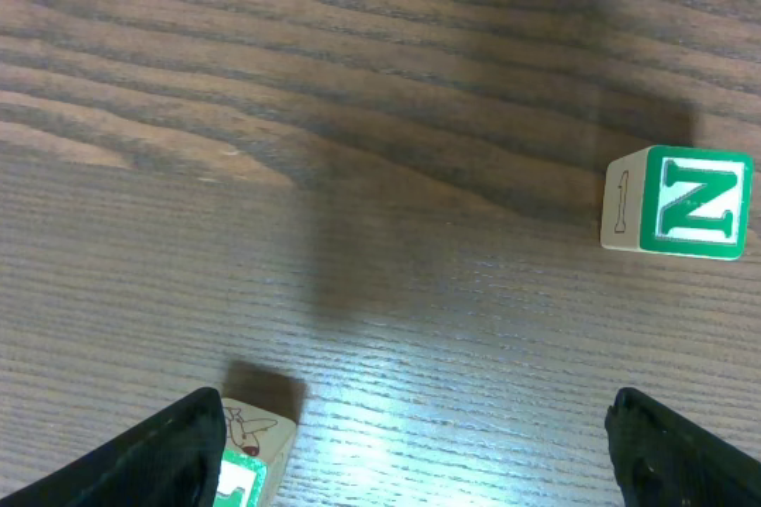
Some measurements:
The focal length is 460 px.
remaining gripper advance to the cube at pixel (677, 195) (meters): 0.048
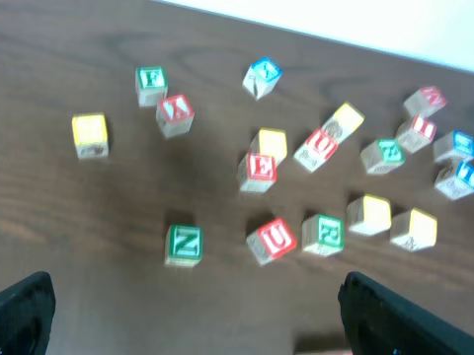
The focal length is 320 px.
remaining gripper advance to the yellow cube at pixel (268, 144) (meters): 0.248
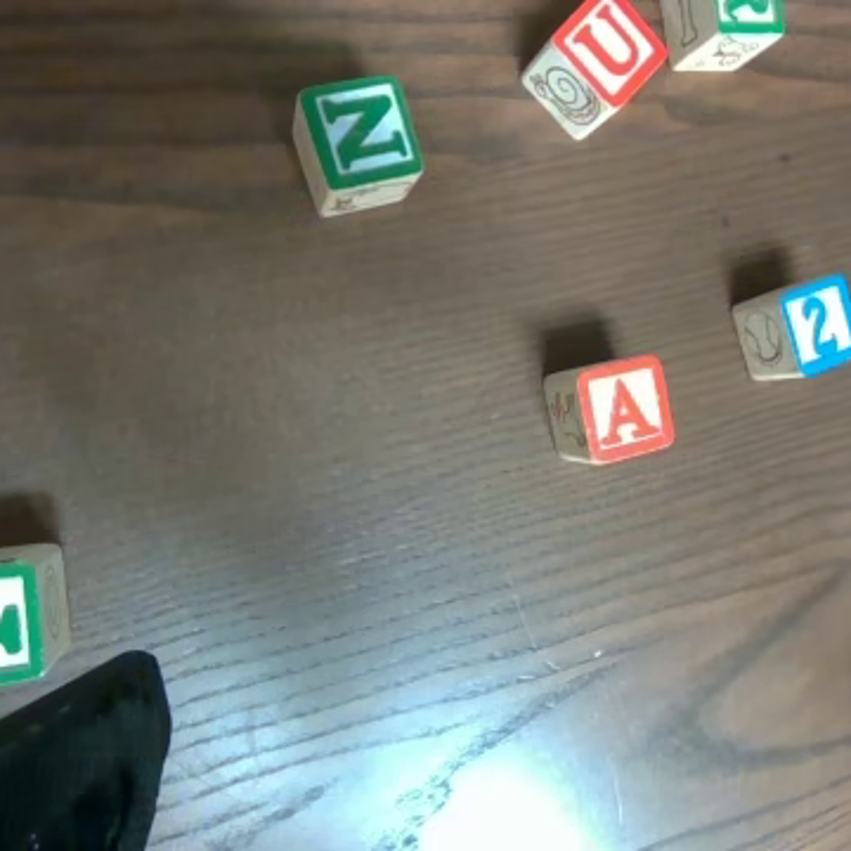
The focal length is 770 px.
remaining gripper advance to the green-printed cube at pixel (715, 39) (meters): 0.218
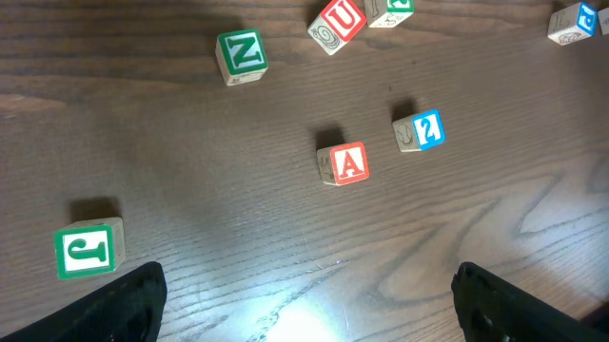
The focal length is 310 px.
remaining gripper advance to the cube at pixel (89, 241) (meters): 0.077
